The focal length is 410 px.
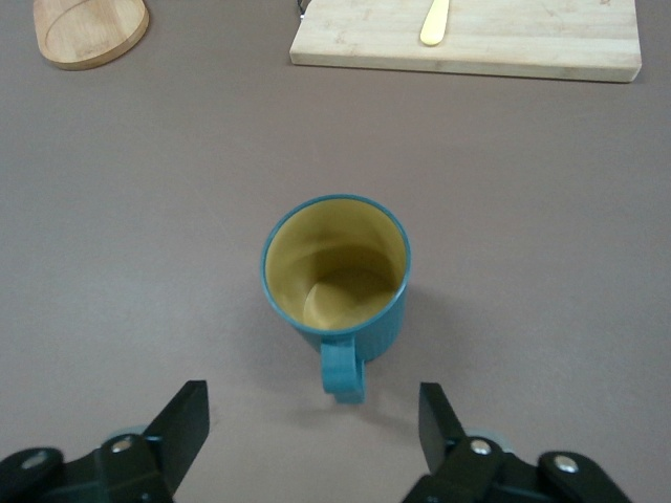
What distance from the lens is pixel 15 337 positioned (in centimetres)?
33.2

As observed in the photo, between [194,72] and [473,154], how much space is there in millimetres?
317

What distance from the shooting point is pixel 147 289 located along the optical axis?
33.6 cm

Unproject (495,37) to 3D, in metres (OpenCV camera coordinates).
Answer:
(0.153, -0.213, 0.393)

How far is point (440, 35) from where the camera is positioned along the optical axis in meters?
0.396

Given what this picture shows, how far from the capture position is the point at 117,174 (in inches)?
15.65

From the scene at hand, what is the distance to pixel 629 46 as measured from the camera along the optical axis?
0.366 meters

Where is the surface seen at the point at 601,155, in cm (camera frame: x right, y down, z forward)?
(22.0, -8.4, 33.8)

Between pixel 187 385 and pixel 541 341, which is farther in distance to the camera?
pixel 541 341

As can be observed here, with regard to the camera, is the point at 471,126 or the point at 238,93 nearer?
the point at 471,126

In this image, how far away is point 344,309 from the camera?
305 mm

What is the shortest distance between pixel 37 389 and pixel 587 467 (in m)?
0.365

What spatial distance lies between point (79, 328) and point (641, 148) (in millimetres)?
487

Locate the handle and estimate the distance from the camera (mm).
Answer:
(340,369), 208 mm

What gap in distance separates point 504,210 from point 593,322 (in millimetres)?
105

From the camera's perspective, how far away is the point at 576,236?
0.309 meters

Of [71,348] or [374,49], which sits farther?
[374,49]

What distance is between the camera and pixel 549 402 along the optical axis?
26.1 cm
